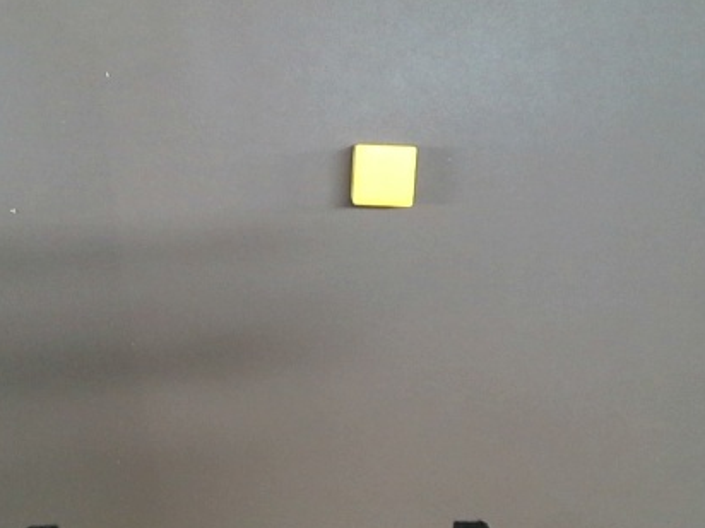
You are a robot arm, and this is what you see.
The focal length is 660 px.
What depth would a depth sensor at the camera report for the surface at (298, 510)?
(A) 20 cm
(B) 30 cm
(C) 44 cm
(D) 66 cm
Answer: (D)
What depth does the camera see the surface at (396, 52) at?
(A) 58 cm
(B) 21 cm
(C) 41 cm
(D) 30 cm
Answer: (A)
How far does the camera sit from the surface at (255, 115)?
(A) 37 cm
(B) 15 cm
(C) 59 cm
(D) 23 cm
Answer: (C)
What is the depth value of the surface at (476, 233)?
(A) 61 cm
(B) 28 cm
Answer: (A)
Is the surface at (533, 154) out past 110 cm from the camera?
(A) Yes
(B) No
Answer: (B)
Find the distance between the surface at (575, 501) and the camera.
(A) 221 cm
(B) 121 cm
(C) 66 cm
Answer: (C)
